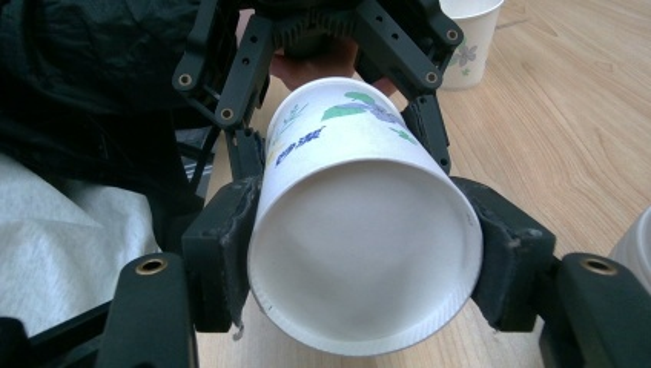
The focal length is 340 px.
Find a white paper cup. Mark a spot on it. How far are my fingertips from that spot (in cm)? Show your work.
Where the fingertips would meet: at (351, 203), depth ~ 11.2 cm
White paper cup: at (364, 249), depth ~ 8.5 cm
Ahead = object depth - fingertip depth = 8.5 - 11.2 = -2.7 cm
Right of the fingertips ~ 0.1 cm
Down from the fingertips ~ 1.0 cm
Straight-line distance = sqrt(ahead**2 + right**2 + down**2) = sqrt((-2.7)**2 + 0.1**2 + 1.0**2) = 2.9 cm
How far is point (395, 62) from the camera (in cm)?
14.3
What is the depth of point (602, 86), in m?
0.303
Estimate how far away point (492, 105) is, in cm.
32.0
